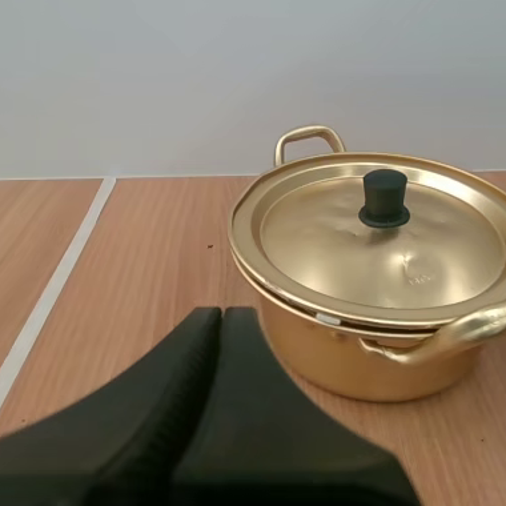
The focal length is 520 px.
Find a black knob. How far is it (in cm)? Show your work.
Location: (382, 197)
Edge pixels: (384, 169), (384, 228)
Span in the image = 228 - 169 = 59 px
Real span ~ 3.2 cm
Depth = focal length * real span / span in the image = 520 * 3.2 / 59 = 28.2 cm
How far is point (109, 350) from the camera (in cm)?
30.7
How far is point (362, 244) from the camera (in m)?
0.269
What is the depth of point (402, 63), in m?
0.446
